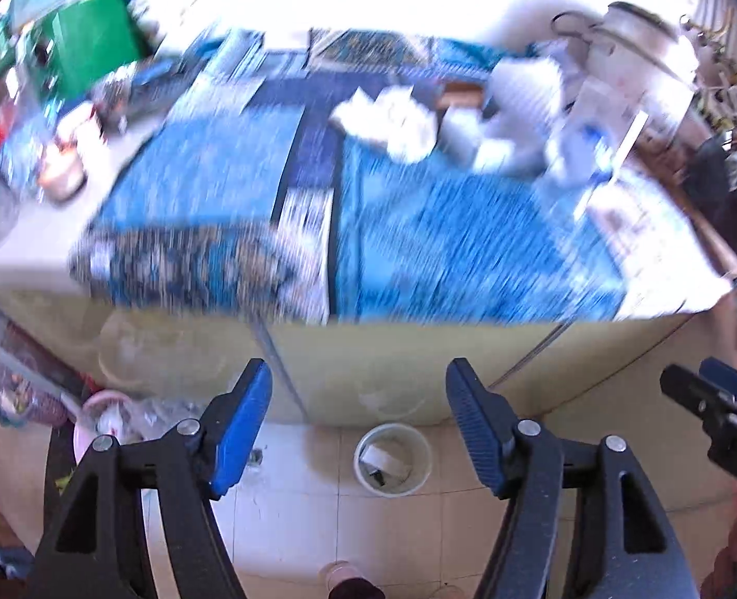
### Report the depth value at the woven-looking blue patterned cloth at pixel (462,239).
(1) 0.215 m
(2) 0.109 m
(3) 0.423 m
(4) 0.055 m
(1) 0.215 m

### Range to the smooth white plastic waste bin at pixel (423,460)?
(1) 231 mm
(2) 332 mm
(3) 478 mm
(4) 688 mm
(4) 688 mm

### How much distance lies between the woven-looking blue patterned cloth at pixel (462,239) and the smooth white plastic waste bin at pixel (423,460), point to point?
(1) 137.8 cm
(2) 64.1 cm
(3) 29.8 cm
(2) 64.1 cm

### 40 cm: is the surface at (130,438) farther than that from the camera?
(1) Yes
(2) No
(1) Yes

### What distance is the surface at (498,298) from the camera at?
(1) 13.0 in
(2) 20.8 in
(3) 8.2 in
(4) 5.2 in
(3) 8.2 in

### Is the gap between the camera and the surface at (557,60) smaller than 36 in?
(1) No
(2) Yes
(2) Yes

